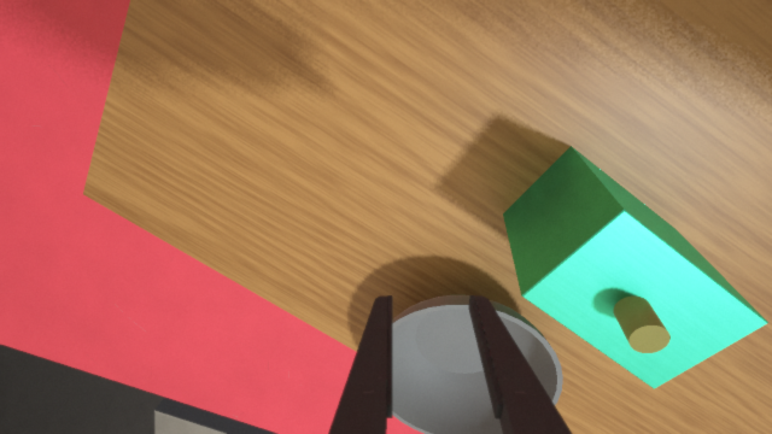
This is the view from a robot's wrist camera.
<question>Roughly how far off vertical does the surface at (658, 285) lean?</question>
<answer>90°</answer>
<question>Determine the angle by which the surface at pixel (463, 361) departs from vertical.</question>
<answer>90°</answer>
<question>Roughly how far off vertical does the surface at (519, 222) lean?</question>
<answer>0°</answer>
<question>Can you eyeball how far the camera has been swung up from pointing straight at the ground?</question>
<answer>28°</answer>
